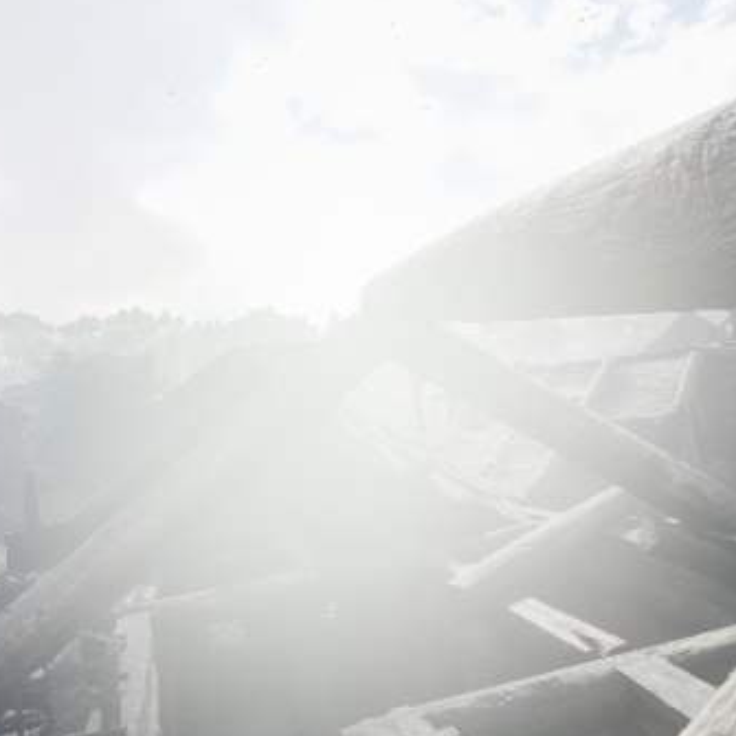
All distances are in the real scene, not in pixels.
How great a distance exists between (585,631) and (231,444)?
3.89m

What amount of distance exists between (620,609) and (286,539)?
5219 millimetres

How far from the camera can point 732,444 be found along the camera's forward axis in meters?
19.6

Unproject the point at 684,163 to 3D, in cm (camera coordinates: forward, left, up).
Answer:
(138, -64, 42)

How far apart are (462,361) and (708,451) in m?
17.3

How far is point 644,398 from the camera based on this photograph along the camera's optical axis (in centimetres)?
1930

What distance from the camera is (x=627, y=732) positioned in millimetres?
5855

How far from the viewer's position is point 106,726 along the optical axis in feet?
17.5

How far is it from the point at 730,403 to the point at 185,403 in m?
41.0

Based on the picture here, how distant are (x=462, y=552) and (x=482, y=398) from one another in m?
5.53

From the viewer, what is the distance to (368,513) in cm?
1418

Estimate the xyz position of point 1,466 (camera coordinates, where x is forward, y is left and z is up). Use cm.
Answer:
(4166, 2131, -549)

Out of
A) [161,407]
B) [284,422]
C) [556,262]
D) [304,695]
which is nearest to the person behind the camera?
[556,262]

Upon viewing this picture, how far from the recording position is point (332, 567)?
10122 millimetres

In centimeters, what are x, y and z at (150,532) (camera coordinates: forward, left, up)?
(475, 142, -104)

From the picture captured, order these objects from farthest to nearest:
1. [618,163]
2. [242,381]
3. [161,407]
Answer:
[161,407], [242,381], [618,163]

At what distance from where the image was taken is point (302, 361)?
5.13 meters

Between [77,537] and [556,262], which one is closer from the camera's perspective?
[556,262]

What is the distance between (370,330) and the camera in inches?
202

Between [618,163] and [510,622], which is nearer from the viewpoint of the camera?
[618,163]

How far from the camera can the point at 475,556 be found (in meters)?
10.5

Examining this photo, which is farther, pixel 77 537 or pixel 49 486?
pixel 49 486

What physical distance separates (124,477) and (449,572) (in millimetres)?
6936
